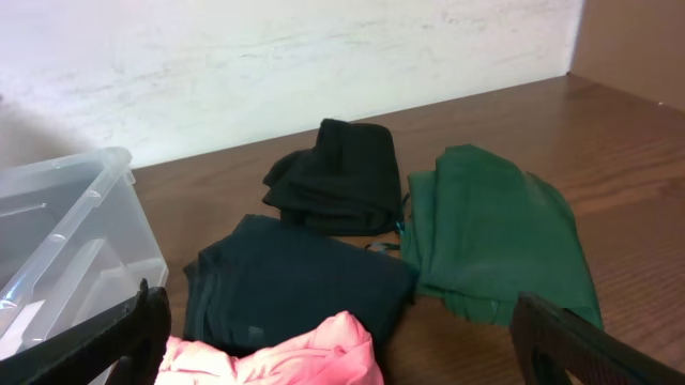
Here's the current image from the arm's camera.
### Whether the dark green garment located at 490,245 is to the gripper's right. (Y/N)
Y

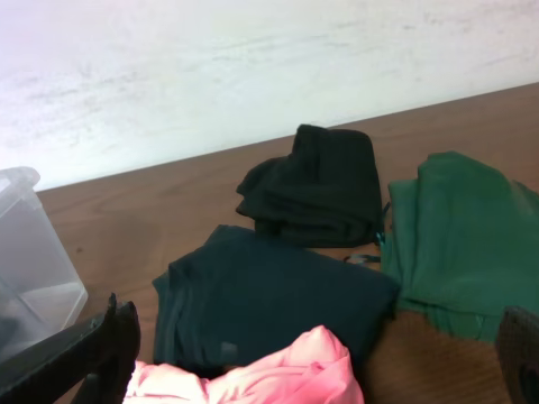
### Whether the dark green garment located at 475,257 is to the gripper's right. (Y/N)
Y

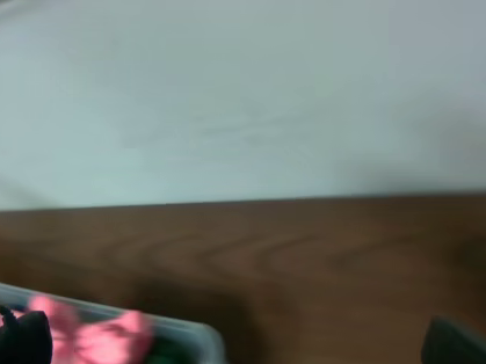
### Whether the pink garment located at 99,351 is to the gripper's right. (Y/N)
N

